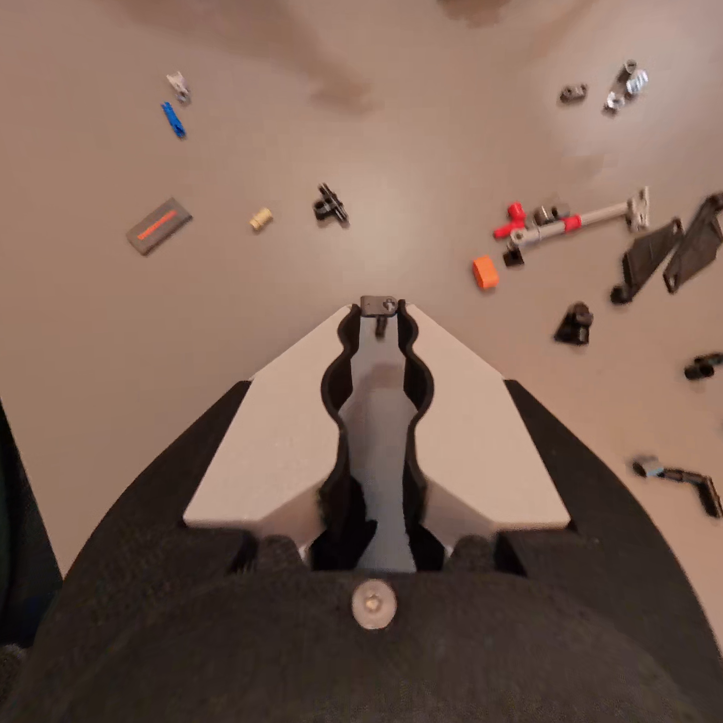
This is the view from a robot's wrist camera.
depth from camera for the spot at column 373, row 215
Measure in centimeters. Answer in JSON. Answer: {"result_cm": 19.7}
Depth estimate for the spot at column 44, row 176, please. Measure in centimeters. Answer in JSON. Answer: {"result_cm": 21.7}
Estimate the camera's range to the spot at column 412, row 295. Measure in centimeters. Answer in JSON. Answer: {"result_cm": 18.6}
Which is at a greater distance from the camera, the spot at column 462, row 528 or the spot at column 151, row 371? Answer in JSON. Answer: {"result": "spot at column 151, row 371"}
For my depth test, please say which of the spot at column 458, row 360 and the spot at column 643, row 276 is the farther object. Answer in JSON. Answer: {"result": "spot at column 643, row 276"}
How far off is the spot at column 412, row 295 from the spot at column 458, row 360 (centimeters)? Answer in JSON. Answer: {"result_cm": 9.2}
